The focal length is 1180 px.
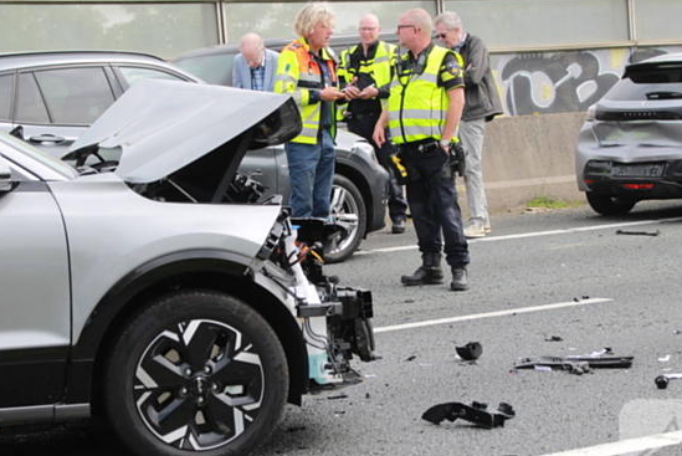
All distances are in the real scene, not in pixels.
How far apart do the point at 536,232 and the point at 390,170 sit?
1.75 m

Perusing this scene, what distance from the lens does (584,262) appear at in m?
10.1

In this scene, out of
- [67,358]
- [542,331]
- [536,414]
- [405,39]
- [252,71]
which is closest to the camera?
[67,358]

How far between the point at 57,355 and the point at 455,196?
16.8 feet

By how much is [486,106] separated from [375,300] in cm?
369

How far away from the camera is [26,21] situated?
15.7 meters

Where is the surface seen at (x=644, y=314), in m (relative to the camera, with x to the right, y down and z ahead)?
(2.03, 0.58, 7.85)

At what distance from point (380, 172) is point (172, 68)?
7.70ft

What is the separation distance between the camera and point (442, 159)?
9052 mm

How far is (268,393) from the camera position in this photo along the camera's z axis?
4.82 m

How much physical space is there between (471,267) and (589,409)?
15.0 feet

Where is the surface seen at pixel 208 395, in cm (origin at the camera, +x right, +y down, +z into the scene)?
(-53, 67, 474)

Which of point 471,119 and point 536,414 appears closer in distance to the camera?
point 536,414

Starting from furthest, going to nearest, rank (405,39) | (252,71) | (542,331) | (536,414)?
(252,71), (405,39), (542,331), (536,414)

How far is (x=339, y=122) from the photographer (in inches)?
480

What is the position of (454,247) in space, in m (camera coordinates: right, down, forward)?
(0.88, 0.15, 9.15)

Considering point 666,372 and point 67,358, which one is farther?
point 666,372

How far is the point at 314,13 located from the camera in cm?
913

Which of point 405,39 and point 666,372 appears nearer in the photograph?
point 666,372

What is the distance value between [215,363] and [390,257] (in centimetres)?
627

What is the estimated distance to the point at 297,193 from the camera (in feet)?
30.7

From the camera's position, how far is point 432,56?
8.95 metres

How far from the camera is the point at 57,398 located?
15.3 ft
